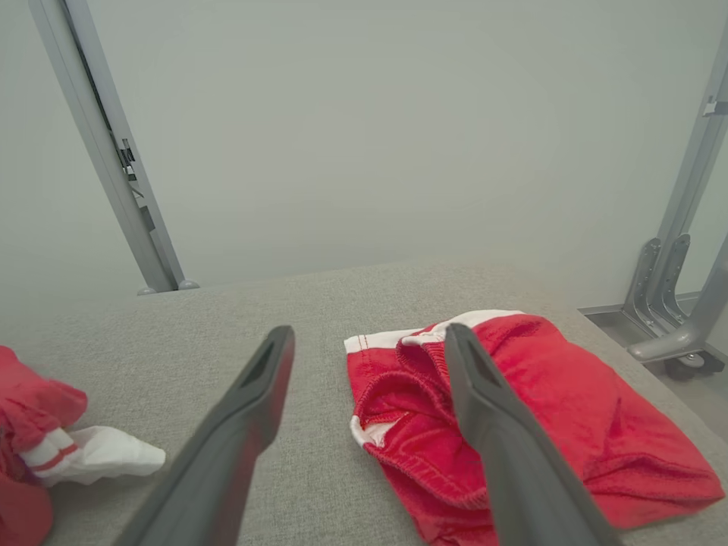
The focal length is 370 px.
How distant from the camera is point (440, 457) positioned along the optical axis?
0.200 meters

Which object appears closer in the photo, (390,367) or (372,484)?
(372,484)

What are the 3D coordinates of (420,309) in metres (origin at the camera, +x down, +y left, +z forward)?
(0.035, -0.054, 0.361)

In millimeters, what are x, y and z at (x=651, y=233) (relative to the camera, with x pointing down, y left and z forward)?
(-82, -599, 777)

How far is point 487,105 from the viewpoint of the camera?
0.640 metres

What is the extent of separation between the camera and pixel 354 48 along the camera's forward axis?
1.931 ft

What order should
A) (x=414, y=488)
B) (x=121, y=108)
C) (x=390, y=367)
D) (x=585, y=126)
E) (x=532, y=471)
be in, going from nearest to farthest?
1. (x=532, y=471)
2. (x=414, y=488)
3. (x=390, y=367)
4. (x=121, y=108)
5. (x=585, y=126)

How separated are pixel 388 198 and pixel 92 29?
1.658ft

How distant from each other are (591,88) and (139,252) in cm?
84.7

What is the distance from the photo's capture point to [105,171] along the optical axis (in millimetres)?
629

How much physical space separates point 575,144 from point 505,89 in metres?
0.170

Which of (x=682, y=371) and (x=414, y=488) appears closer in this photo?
(x=414, y=488)

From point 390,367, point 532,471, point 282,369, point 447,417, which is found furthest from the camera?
point 390,367

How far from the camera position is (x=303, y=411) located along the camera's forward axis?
247 millimetres

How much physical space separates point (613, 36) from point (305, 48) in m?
0.485

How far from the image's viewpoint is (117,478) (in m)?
0.206

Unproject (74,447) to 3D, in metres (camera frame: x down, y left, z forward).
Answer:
(0.083, 0.137, 0.168)

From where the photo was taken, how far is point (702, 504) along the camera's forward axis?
0.170 metres

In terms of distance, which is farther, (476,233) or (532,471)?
(476,233)

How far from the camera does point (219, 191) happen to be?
66.9 cm

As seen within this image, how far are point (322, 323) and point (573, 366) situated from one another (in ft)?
0.681

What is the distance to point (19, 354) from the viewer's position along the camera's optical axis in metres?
0.332

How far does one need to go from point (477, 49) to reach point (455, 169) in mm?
182
